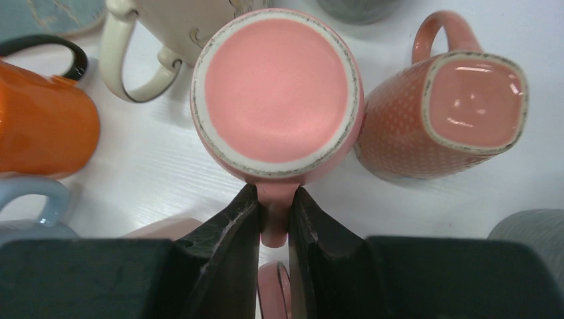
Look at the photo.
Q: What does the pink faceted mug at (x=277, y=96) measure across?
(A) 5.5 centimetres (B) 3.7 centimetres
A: A
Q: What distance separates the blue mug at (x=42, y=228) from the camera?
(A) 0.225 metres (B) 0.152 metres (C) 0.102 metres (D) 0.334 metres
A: A
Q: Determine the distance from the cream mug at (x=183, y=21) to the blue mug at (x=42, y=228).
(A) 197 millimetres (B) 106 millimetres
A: A
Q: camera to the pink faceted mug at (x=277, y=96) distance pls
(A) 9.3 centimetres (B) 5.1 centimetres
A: A
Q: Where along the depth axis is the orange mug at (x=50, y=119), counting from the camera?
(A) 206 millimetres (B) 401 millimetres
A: A
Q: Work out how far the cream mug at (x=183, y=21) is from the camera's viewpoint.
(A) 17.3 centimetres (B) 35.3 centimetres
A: A
